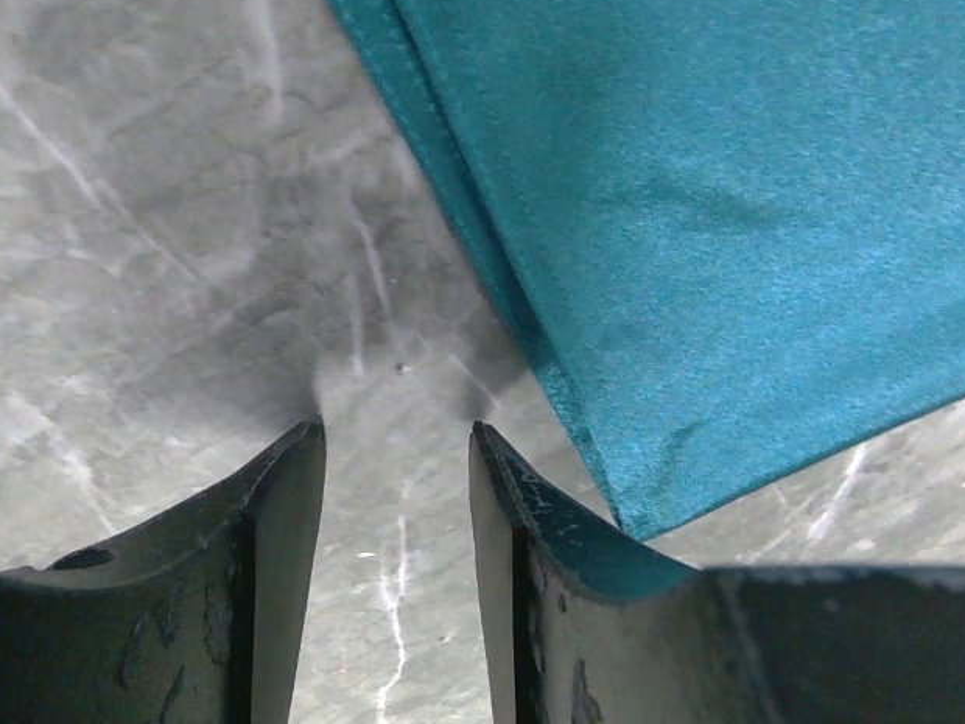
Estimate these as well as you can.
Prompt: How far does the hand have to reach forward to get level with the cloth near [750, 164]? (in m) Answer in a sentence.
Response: In the gripper's forward direction, the gap from the tips to the cloth measures 0.026 metres.

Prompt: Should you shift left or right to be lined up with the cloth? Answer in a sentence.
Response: The lateral correction needed for the cloth is to the right.

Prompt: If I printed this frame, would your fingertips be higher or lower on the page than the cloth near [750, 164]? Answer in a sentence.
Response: The fingertips are lower in the frame.

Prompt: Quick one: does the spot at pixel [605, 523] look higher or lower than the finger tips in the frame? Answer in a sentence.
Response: The spot at pixel [605, 523] is lower in the frame.

